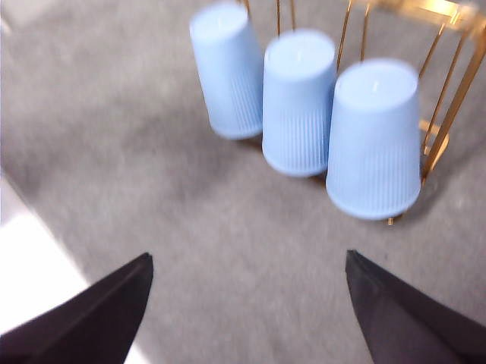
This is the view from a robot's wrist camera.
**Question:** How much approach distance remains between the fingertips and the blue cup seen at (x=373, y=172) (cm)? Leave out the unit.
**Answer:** 14

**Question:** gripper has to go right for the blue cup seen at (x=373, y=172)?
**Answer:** Yes.

